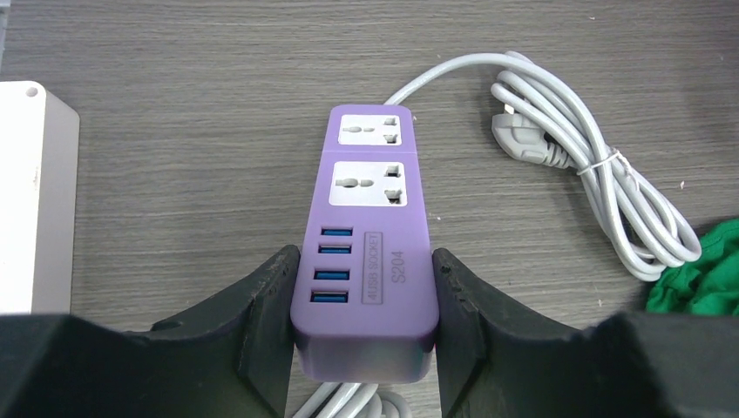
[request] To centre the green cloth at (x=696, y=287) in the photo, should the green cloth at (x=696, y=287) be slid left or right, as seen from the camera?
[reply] Left
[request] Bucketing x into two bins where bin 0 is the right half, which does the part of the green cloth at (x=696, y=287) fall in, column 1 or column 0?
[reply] Column 0
